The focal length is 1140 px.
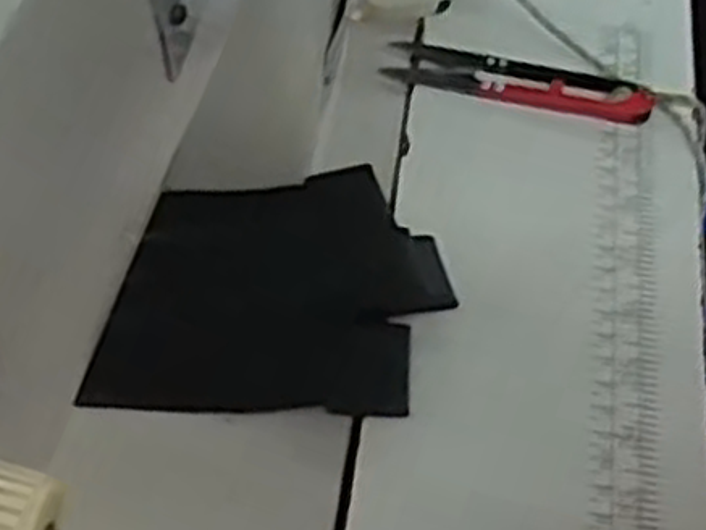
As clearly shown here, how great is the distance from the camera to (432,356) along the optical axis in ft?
1.231

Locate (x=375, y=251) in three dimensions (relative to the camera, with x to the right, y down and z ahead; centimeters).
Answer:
(0.8, -0.4, 39.4)

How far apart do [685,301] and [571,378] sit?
0.058 metres

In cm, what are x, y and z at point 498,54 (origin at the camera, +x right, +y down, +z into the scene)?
(5.9, -8.5, 47.2)

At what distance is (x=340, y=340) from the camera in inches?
14.26

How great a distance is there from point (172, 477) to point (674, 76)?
0.530 meters

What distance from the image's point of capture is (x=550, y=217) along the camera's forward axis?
1.387ft

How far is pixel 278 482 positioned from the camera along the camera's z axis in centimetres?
33.9

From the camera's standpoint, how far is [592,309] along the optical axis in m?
0.395

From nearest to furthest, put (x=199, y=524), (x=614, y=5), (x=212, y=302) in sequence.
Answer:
(x=199, y=524), (x=212, y=302), (x=614, y=5)

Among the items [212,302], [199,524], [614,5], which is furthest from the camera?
[614,5]

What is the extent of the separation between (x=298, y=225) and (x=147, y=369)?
8.0cm

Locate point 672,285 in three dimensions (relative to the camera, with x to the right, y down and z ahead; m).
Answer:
(0.114, 0.008, 0.408)

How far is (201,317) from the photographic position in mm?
361

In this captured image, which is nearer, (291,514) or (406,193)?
(291,514)

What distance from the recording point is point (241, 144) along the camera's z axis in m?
0.385

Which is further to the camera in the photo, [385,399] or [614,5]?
[614,5]

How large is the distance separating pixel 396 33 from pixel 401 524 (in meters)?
0.217

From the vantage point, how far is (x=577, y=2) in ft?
2.361

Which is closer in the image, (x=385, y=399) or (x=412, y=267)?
(x=385, y=399)

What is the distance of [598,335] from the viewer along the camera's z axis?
389mm

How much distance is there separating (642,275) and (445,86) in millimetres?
115

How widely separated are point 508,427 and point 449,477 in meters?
0.028
